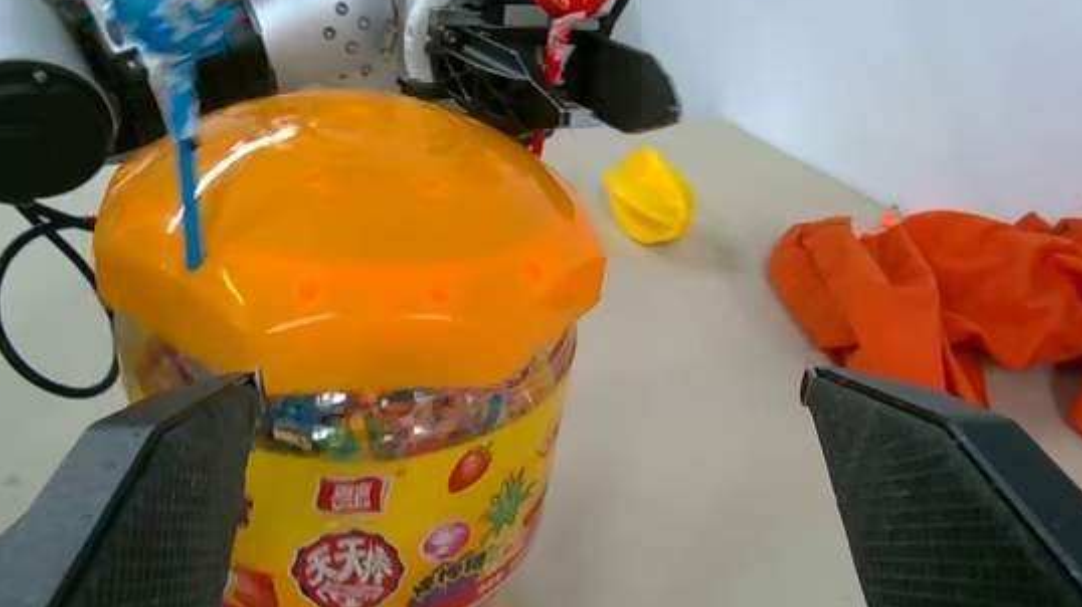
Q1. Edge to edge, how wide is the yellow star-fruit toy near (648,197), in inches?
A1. 2.6 in

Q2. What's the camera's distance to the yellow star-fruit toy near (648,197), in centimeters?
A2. 63.5 cm

